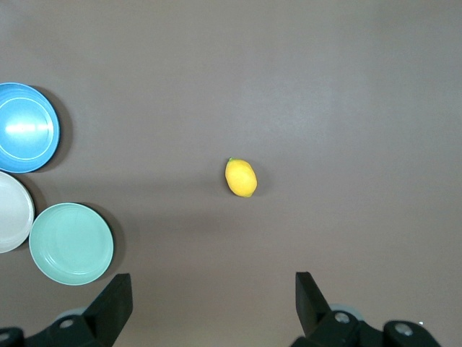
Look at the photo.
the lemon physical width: 6.4 cm.
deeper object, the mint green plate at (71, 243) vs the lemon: The mint green plate.
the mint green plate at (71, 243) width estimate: 19.8 cm.
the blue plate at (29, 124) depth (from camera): 62.7 cm.
